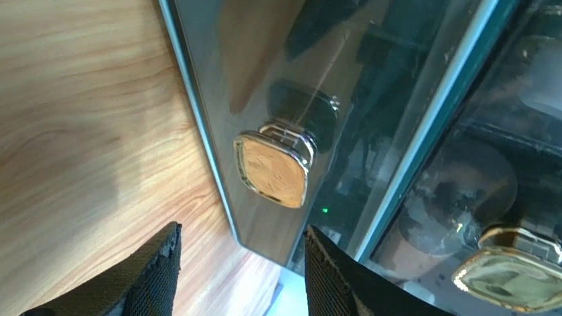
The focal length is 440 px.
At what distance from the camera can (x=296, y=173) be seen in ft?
0.464

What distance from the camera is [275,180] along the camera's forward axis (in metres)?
0.152

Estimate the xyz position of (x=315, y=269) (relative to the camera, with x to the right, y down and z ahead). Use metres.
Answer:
(0.009, 0.030, 0.115)

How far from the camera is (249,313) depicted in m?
0.530

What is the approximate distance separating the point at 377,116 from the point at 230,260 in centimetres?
24.3

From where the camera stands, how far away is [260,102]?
0.139 metres

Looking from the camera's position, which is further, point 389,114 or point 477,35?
point 389,114

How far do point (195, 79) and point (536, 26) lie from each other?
0.097 m

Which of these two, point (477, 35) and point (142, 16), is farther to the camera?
point (142, 16)

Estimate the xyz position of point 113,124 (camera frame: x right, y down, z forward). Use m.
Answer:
(-0.051, -0.010, 0.129)

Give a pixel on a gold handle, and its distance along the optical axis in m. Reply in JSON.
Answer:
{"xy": [272, 167], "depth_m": 0.146}

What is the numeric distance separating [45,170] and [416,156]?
0.328ft

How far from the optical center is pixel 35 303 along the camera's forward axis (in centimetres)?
12.5

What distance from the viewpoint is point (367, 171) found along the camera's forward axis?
0.464ft

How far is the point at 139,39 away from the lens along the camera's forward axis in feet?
0.408

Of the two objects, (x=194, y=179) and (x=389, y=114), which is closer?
(x=389, y=114)

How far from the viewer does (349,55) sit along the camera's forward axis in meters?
0.106

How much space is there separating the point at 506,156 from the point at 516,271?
33mm
